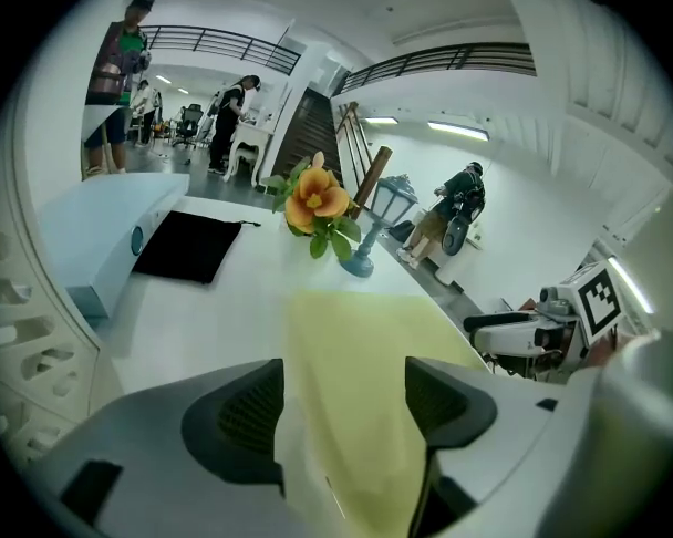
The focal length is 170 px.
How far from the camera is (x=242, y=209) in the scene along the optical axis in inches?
12.88

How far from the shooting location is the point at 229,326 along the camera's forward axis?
14.0 centimetres

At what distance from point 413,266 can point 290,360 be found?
235.7 centimetres

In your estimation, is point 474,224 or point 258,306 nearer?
point 258,306

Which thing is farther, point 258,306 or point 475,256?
point 475,256

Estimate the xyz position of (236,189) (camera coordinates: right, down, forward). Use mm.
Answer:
(-1195, -951, 1749)

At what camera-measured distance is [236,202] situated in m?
1.52

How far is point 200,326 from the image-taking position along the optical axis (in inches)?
4.93

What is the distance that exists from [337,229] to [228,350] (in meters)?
0.16

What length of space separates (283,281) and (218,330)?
4.07 inches

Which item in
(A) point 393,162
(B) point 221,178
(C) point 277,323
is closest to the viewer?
(C) point 277,323

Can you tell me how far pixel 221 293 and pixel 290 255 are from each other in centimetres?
13.1

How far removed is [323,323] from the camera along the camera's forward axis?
189mm

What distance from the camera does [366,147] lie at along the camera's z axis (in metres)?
2.57

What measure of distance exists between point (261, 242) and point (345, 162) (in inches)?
147.11

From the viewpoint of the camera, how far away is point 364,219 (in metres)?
3.19

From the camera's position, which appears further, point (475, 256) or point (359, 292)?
point (475, 256)

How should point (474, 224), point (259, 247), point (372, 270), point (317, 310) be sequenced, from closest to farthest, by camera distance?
point (317, 310) → point (259, 247) → point (372, 270) → point (474, 224)

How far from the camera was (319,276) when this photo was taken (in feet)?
0.85

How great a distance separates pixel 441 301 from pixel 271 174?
2629 millimetres

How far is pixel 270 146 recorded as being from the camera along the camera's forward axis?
5.576 ft

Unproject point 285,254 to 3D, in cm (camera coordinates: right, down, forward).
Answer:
(-8.5, -2.5, 26.9)

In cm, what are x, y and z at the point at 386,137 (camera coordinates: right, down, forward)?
(127.7, -345.7, 366.1)
